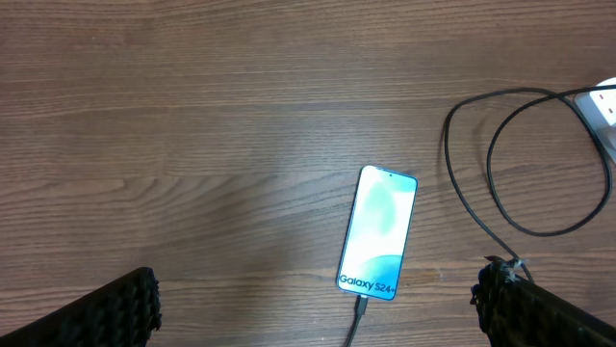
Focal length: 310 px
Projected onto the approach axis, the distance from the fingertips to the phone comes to 25.5 cm.
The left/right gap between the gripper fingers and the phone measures 8.9 cm to the right.
